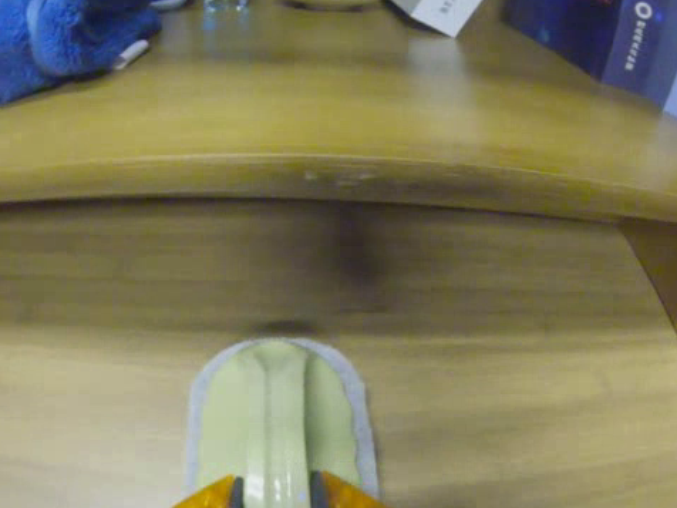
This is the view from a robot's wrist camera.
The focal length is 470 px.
Query: delta depth the spot at 306,299 vs the countertop at 286,150? Round it.
Result: ~4 in
Query: Roughly how much farther back than the spot at 418,125 is the spot at 541,3? Round it.
Result: ~6 in
Query: Is the spot at 263,160 nearer the camera than the spot at 475,120, or is it the reverse?
Result: the spot at 263,160
